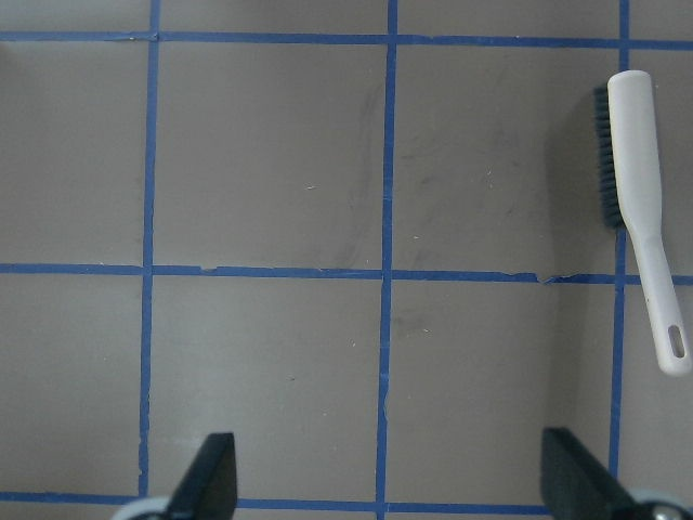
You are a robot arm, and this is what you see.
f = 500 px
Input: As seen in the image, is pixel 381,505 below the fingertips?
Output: Yes.
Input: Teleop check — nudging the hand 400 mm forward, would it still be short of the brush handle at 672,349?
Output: No.
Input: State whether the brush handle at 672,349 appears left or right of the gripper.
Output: Right.
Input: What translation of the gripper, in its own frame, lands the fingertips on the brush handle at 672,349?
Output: 261 mm to the right, 44 mm down, 264 mm forward.
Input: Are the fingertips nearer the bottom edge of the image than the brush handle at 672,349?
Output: Yes.
